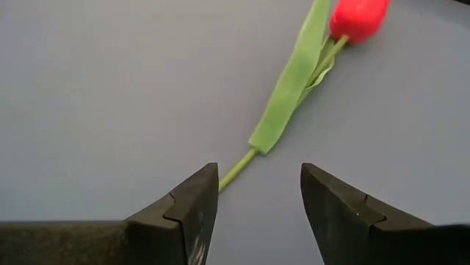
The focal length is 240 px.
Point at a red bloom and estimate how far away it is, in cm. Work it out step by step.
Pixel: (358, 17)
Edges: (330, 21), (382, 21)
Size in pixels = 382 - 330 = 52 px
Physical size: about 3.4 cm
Distance from the camera = focal length * physical size / size in pixels = 240 * 3.4 / 52 = 15.7 cm
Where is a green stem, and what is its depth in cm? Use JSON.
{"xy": [237, 168], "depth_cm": 14.5}
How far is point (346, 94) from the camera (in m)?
0.165
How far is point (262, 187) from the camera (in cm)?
14.0
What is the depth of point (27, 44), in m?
0.205
